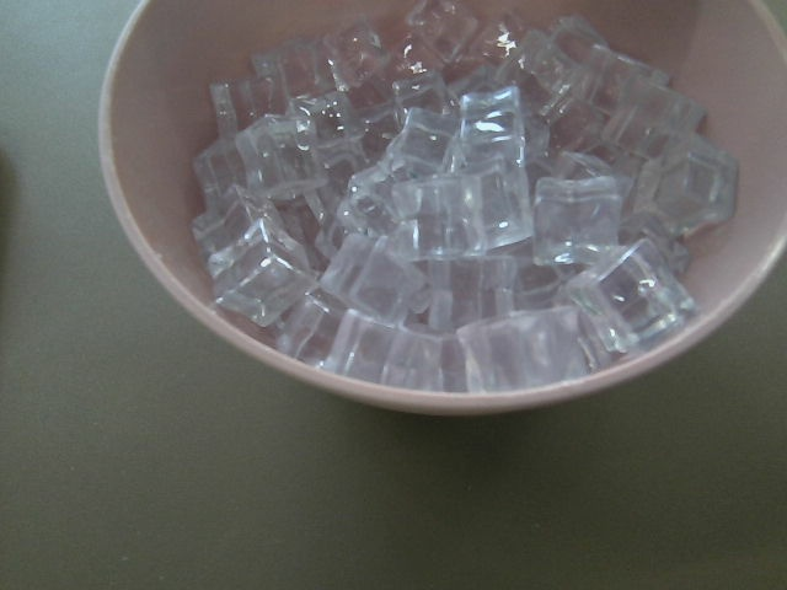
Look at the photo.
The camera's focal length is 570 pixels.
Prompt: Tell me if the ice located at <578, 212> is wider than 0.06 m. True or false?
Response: false

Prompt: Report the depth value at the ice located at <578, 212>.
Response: 0.182 m

